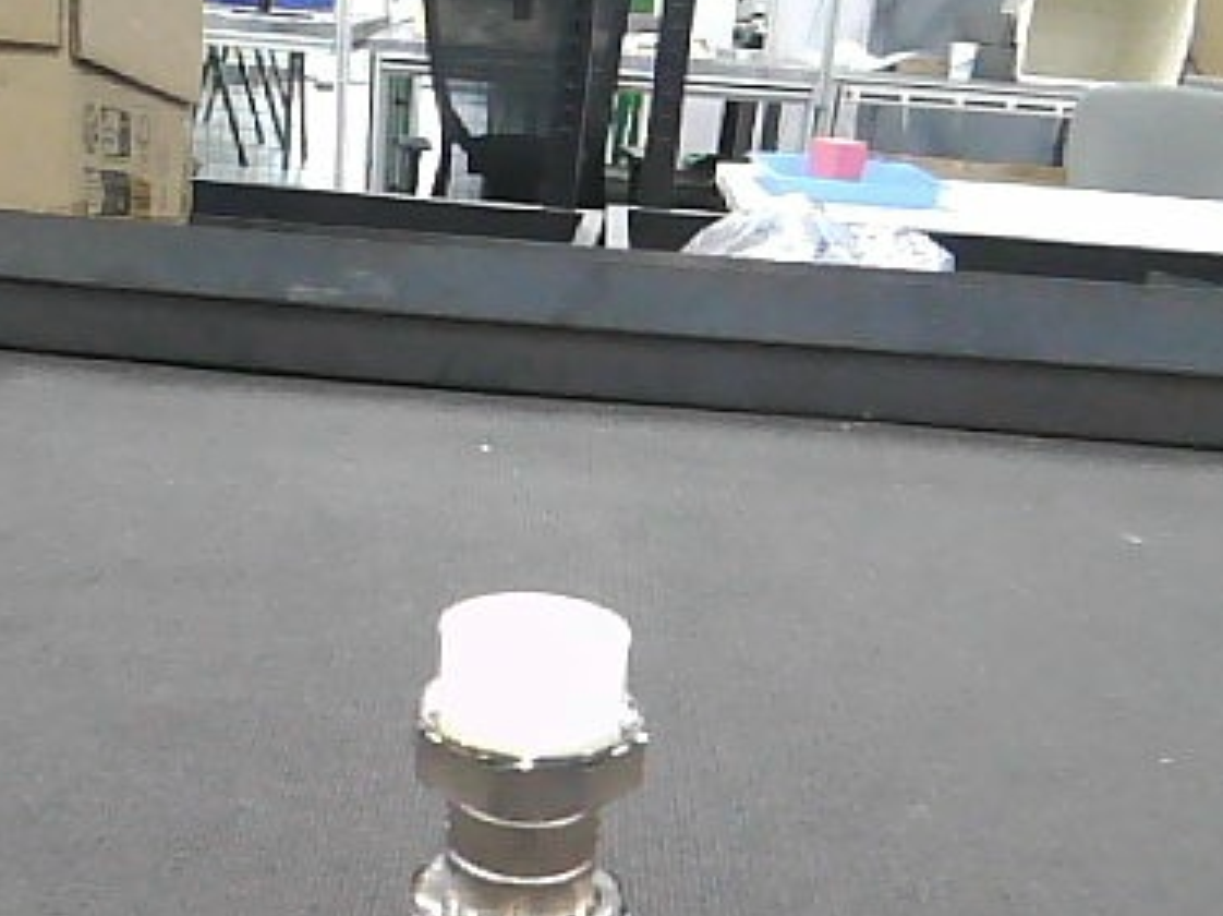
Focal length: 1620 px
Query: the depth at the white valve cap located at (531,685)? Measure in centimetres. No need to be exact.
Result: The estimated depth of the white valve cap located at (531,685) from the camera is 32 centimetres.
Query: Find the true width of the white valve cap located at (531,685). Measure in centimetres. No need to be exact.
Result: The physical width of the white valve cap located at (531,685) comes out to 4 centimetres.
